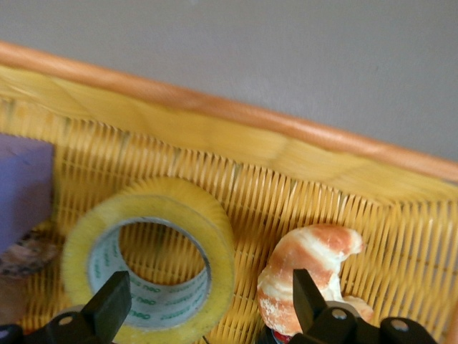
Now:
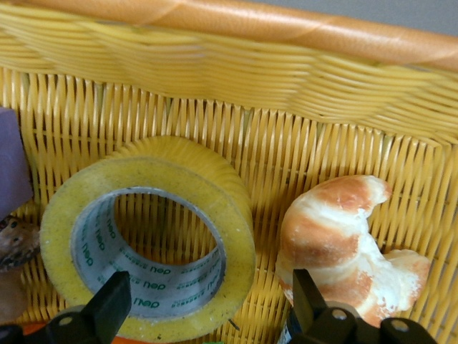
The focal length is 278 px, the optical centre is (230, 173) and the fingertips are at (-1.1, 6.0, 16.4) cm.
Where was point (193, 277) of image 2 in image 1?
[180, 296]
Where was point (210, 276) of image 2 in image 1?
[195, 295]
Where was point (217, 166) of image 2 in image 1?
[210, 205]
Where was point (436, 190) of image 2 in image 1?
[379, 240]
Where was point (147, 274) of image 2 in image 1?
[140, 291]
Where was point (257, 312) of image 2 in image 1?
[230, 334]
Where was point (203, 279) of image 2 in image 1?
[188, 298]
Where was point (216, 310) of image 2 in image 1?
[198, 324]
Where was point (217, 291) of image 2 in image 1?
[201, 307]
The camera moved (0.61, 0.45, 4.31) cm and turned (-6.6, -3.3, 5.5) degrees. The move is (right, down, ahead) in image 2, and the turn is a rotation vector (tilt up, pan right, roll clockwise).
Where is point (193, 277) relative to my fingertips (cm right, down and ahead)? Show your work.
In image 1: (180, 296)
Lens distortion: small
Corrected for the turn = (180, 296) rotated by (6.6, 3.3, -5.5) degrees = (208, 262)
Shift in x = 208 − 193 = 15 px
Pixels from centre = 208 − 230 = -22 px
Depth = (focal length × move right − pixels from centre × move ahead) / shift = (278 × 0.61 − (-22) × 4.31) / 15 = (169.58 − (-94.82)) / 15 = 264.4 / 15 = 17.6 cm
Right of the camera = (x − centre x) × depth / focal length = (193 − 230) × 17.6 / 278 = -2.3 cm
Down from the camera = (y − centre y) × depth / focal length = (277 − 173) × 17.6 / 278 = 6.6 cm
From the fingertips = (right, down, depth) − fingertips = (-2.3, 6.6, 17.6) − (-1.1, 6.0, 16.4) = (-1.2, 0.6, 1.2) cm
Between the fingers? maybe
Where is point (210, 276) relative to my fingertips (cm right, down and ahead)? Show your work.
In image 1: (195, 295)
Lens distortion: small
Corrected for the turn = (195, 295) rotated by (6.6, 3.3, -5.5) degrees = (222, 260)
Shift in y = 260 − 276 = -16 px
Pixels from centre = 260 − 173 = 87 px
Depth = (focal length × move down − pixels from centre × move ahead) / shift = (278 × 0.45 − 87 × 4.31) / (-16) = (125.1 − 374.97) / (-16) = -249.87 / (-16) = 15.6 cm
Right of the camera = (x − centre x) × depth / focal length = (210 − 230) × 15.6 / 278 = -1.1 cm
Down from the camera = (y − centre y) × depth / focal length = (276 − 173) × 15.6 / 278 = 5.8 cm
From the fingertips = (right, down, depth) − fingertips = (-1.1, 5.8, 15.6) − (-1.1, 6.0, 16.4) = (0.0, -0.2, -0.8) cm
Between the fingers? yes
